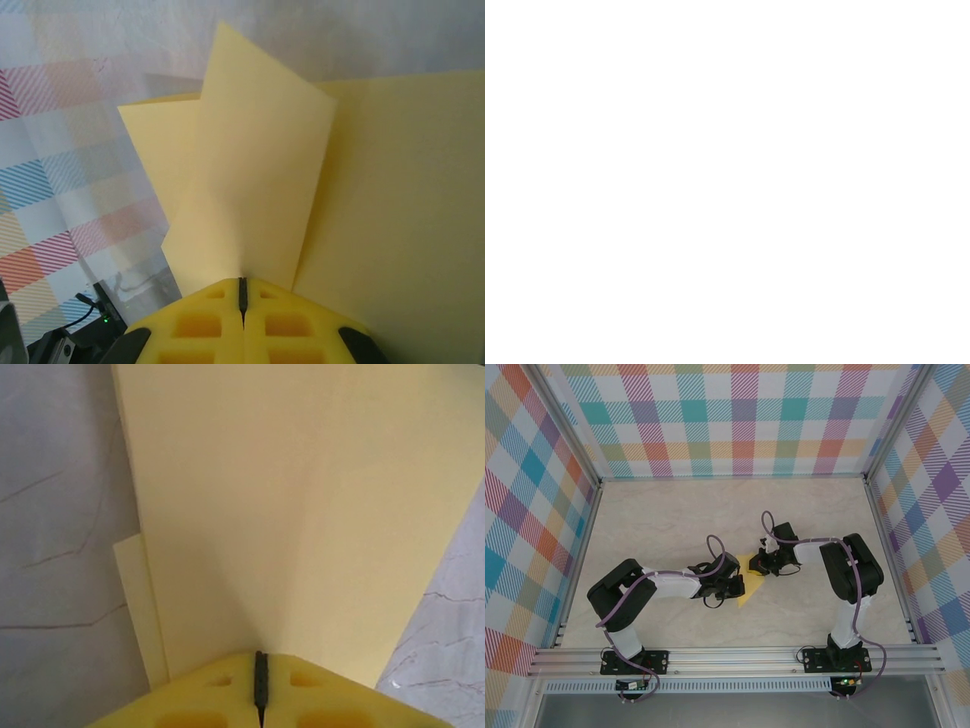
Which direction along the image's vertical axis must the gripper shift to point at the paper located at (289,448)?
up
